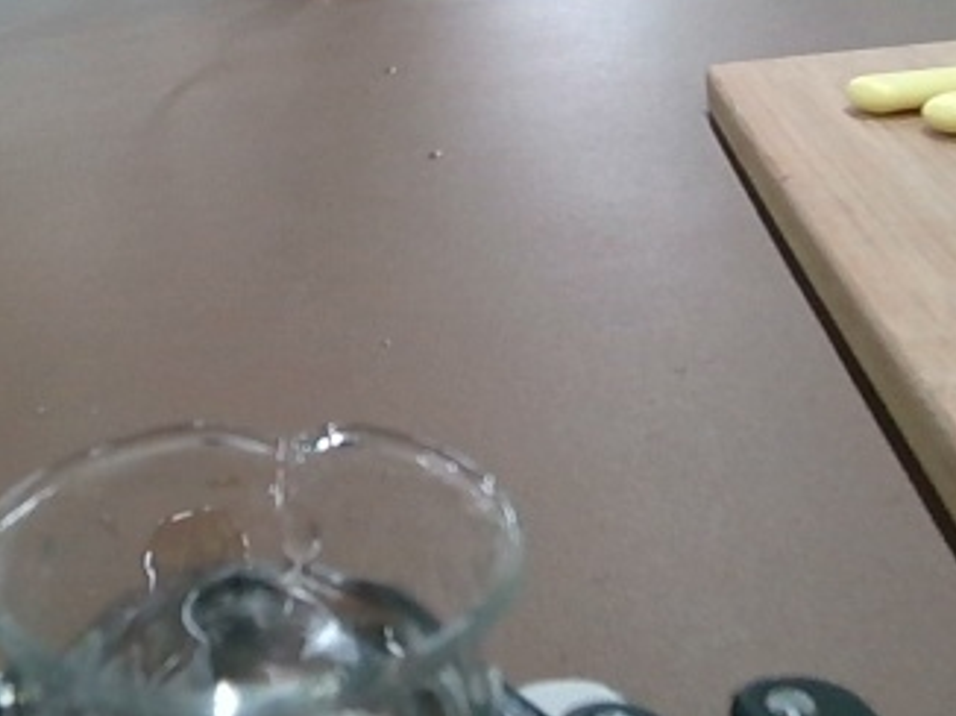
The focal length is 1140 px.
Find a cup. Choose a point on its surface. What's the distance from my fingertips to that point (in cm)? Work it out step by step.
Where the fingertips would meet: pixel (302, 620), depth ≈ 16.4 cm
Cup: pixel (236, 620), depth ≈ 12.9 cm
Ahead = object depth − fingertip depth = 12.9 − 16.4 = -3.5 cm
Right of the fingertips ≈ -0.5 cm
Down from the fingertips ≈ -1.3 cm
Straight-line distance = √(ahead² + right² + down²) = √((-3.5)² + (-0.5)² + (-1.3)²) = 3.8 cm
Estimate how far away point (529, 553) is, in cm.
19.6
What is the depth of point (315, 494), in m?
0.154
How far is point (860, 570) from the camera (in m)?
0.181
